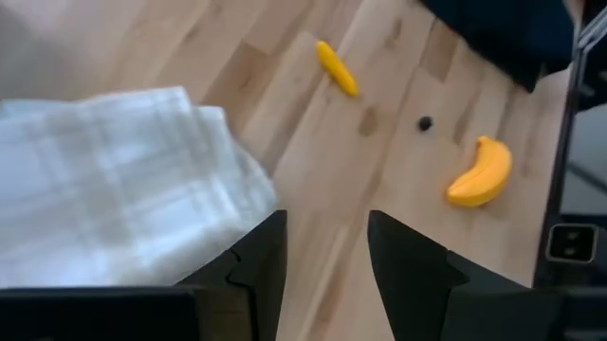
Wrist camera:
How much further from the lens than pixel (62, 134) is pixel (289, 311)? I need it in millimetres. A rough figure will do. Answer: 53
How much further from the lens than pixel (53, 97) is pixel (434, 42)? I need it in millimetres. A rough figure will do. Answer: 136
How much further from the lens than pixel (186, 132) is pixel (520, 187)? I need it in millimetres. A rough figure will do. Answer: 138
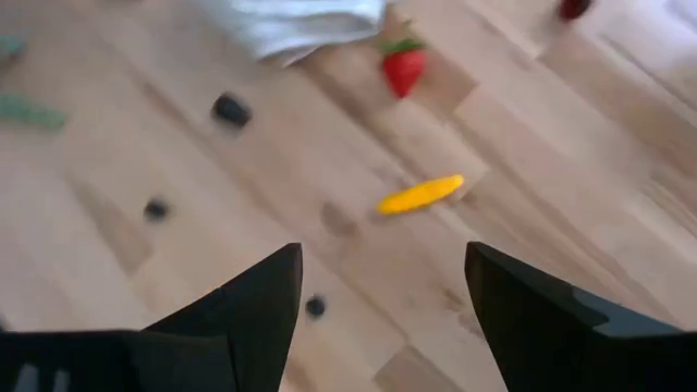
How much further from the lens than pixel (90, 355) is pixel (636, 131)? I need it in millimetres. A rough figure will do. Answer: 225
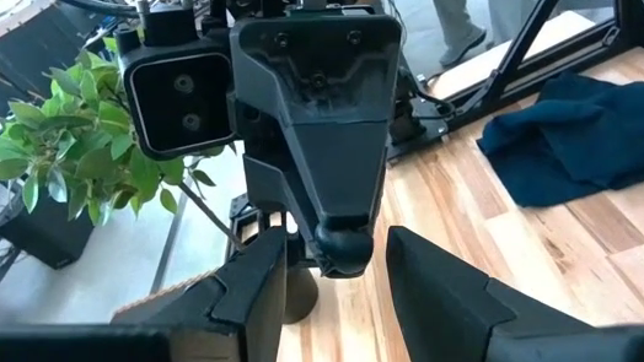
How much further from the lens than pixel (441, 336) is pixel (123, 166)? I need it in millimetres. A rough figure will do. Answer: 279
